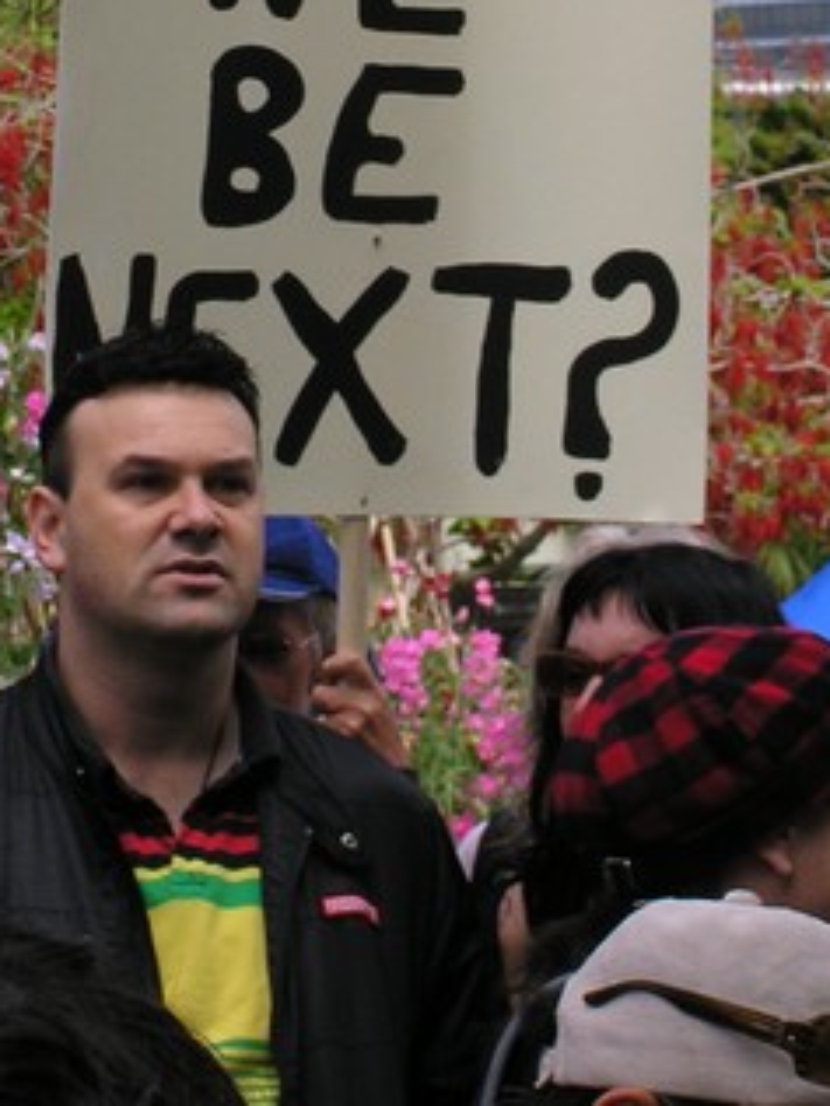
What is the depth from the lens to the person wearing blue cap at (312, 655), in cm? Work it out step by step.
Opposite edges: (307, 517), (392, 763)
Physical size across the line of sight ≈ 31.1 cm
Size in pixels = √((392 − 307)² + (763 − 517)²) = 260 px
Focal length ≈ 6900 px
Depth = focal length × physical size / size in pixels = 6900 × 31.1 / 260 = 825.3 cm
